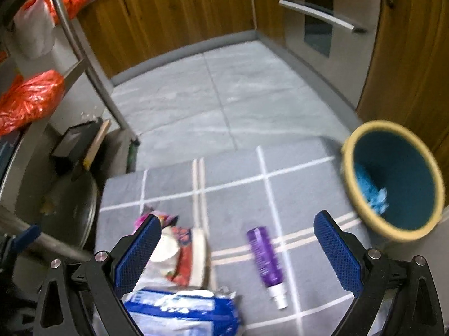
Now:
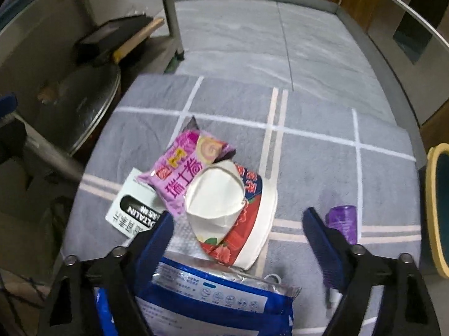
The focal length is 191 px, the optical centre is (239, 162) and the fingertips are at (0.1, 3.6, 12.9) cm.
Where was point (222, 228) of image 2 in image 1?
[170, 265]
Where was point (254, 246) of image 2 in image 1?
[198, 271]
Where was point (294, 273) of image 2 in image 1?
[238, 283]
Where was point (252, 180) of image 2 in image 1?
[185, 233]
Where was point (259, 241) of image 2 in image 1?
[200, 268]
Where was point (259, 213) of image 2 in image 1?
[194, 252]
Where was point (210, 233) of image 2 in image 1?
[166, 269]
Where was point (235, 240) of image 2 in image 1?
[184, 270]
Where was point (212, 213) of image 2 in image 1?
[162, 258]
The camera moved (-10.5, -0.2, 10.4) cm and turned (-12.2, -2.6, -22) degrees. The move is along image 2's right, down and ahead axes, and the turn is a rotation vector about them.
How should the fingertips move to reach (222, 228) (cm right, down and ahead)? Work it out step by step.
In image 1: (170, 265)
Lens distortion: too large to triangulate
Depth ≈ 14.1 cm
Right of the camera ≈ -1.3 cm
Down from the camera ≈ 5.2 cm
From the fingertips = (right, down, depth) − fingertips = (-1.3, 5.2, 14.1) − (0.1, 3.6, 12.9) = (-1.4, 1.6, 1.2) cm
Is that point where the fingertips would close? maybe
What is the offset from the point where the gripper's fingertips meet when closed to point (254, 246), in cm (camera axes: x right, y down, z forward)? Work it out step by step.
In image 1: (198, 271)
Lens distortion: too large to triangulate
Depth ≈ 15.9 cm
Right of the camera ≈ 1.4 cm
Down from the camera ≈ 7.5 cm
From the fingertips = (right, down, depth) − fingertips = (1.4, 7.5, 15.9) − (0.1, 3.6, 12.9) = (1.3, 3.9, 3.0) cm
Is that point where the fingertips would close? no
